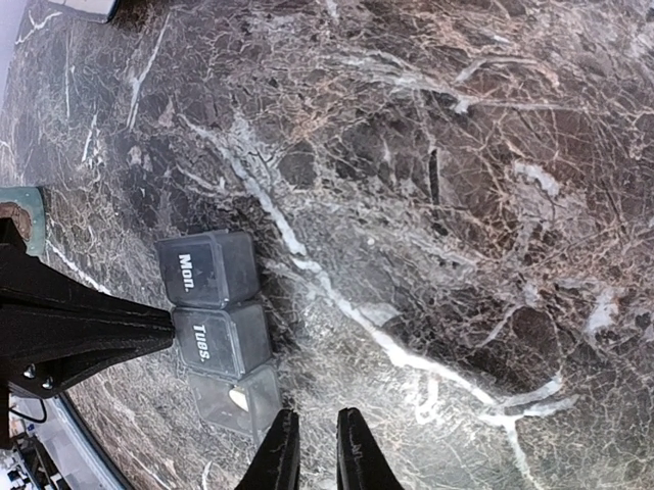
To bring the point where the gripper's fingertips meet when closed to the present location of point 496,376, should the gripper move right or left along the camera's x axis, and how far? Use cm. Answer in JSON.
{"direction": "right", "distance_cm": 5.8}

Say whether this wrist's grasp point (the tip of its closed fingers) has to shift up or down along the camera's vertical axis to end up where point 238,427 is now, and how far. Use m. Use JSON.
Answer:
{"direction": "down", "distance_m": 0.024}

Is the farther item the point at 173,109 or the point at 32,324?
the point at 173,109

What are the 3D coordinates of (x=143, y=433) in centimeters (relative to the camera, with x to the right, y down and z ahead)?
(-13.8, 15.0, 22.8)

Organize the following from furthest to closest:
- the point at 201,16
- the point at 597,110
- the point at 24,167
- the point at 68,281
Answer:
the point at 24,167
the point at 201,16
the point at 68,281
the point at 597,110

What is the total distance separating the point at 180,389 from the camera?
18.6 cm

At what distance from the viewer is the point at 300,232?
12.8 cm

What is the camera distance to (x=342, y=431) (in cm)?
7.9

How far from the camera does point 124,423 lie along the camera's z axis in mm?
245

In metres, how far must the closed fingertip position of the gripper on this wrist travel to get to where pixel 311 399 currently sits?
0.05

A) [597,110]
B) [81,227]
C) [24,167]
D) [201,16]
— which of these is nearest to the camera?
[597,110]

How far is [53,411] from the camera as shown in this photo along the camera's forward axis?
1.279 ft

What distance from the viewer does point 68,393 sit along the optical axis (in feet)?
1.06

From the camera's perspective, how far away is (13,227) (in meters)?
0.13

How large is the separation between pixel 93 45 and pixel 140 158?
12.6 cm

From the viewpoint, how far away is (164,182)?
164 mm

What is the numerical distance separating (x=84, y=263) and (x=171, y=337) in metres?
0.16

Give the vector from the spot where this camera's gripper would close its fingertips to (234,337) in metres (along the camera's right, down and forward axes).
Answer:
(-0.030, -0.019, 0.028)

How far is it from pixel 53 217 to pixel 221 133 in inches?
9.20

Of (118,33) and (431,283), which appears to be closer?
(431,283)

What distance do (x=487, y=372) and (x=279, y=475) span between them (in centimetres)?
7.5

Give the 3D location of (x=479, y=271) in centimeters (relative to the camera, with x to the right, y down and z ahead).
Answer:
(4.9, 0.8, 9.9)

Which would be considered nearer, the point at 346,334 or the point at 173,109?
the point at 346,334

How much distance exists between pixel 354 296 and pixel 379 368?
28 mm

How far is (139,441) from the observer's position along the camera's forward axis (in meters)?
0.24

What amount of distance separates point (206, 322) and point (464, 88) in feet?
0.39

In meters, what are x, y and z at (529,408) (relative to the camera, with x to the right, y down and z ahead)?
(0.071, 0.055, 0.094)
